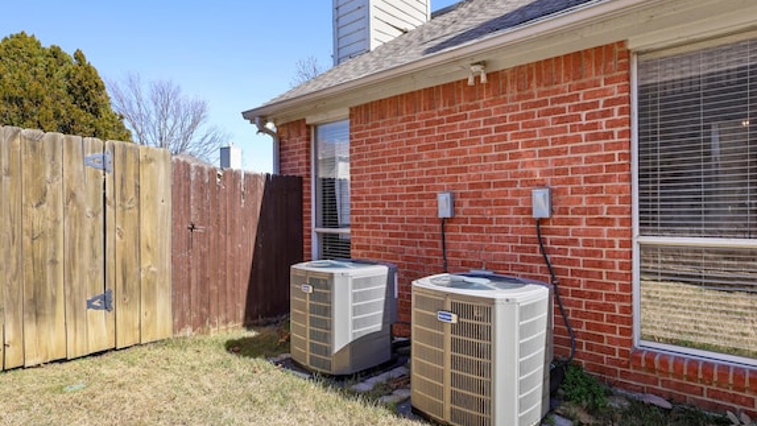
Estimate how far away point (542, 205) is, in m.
3.713
